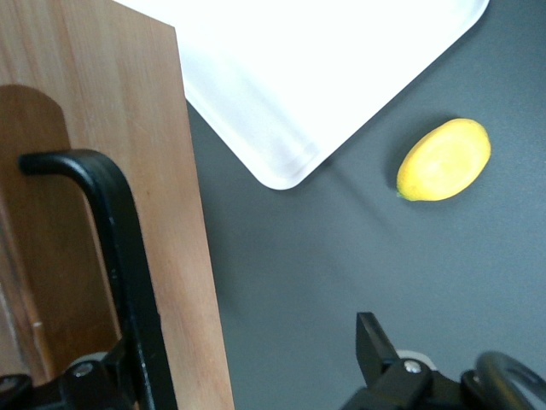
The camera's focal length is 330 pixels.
Input: 9 centimetres: is the yellow lemon wider than that?
Output: no
Input: Depth-wise, which is further back, the black handle or the beige tray?
Output: the beige tray
